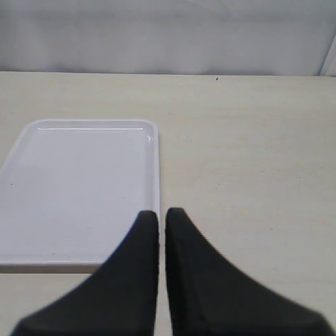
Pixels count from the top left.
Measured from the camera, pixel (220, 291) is 67 mm away.
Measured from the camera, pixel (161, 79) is 636 mm away.
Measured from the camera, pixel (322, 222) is 371 mm away.
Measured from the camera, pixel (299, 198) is 400 mm away.
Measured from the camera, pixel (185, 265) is 80 mm away.
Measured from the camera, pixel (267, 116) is 543 mm away.
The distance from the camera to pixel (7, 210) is 356 mm.
